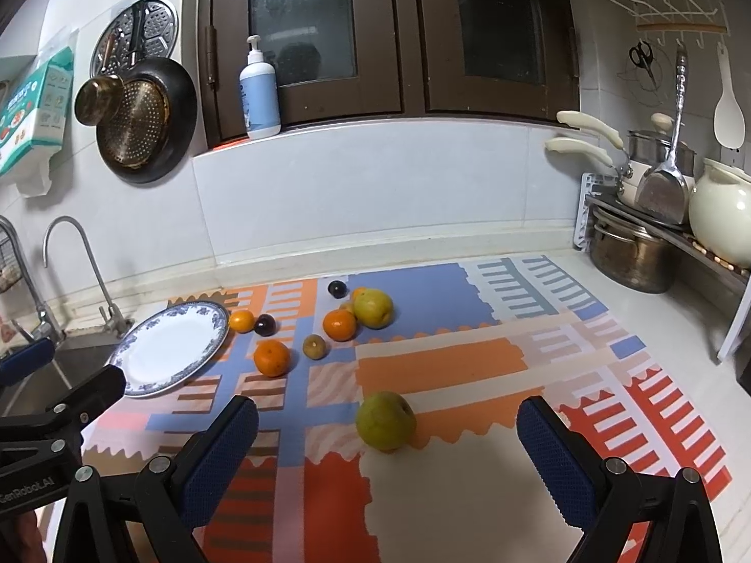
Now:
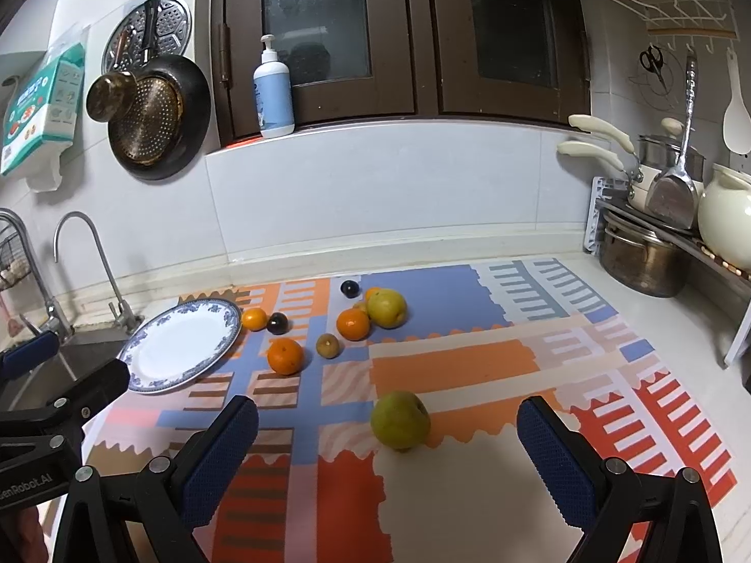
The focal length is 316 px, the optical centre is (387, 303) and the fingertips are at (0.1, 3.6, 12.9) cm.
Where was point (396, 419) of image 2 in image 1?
[380, 420]
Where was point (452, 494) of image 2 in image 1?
[439, 495]
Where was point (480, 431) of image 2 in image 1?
[467, 431]
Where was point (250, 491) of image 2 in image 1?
[238, 493]
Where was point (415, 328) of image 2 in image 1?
[401, 328]
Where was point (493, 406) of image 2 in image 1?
[480, 406]
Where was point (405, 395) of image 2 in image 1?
[390, 396]
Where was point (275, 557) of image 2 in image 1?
[263, 558]
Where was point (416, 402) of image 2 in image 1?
[401, 402]
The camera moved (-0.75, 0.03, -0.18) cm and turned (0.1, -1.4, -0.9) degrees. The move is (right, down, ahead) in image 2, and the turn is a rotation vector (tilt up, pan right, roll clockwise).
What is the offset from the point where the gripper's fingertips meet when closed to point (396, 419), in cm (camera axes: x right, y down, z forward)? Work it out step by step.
Same point in image 1: (380, 420)
Lens distortion: small
Without the rotation = (380, 420) rotated by (-0.1, 1.4, 0.9) degrees = (386, 421)
Disparity in x = 386 - 396 = -10 px
Pixels from centre = 386 - 387 = -1 px
Depth = (focal length * move right - pixels from centre * move ahead) / disparity = (316 * (-0.75) - (-1) * (-0.18)) / (-10) = (-237 - 0.18) / (-10) = -237.18 / (-10) = 23.7 cm
Right of the camera: about 0.7 cm
Down from the camera: about 9.1 cm
Offset = (right, down, depth) - fingertips = (0.7, 9.1, 23.7) - (0.1, 3.6, 12.9) = (0.6, 5.5, 10.8) cm
Would closing now pinch that exact spot? no
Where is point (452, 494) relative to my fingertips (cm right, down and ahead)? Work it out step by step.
Same point in image 1: (439, 495)
Lens distortion: too large to triangulate
Depth: about 20.8 cm
Right of the camera: about 5.0 cm
Down from the camera: about 14.7 cm
Offset = (right, down, depth) - fingertips = (5.0, 14.7, 20.8) - (0.1, 3.6, 12.9) = (4.9, 11.1, 7.9) cm
Would closing now pinch that exact spot? no
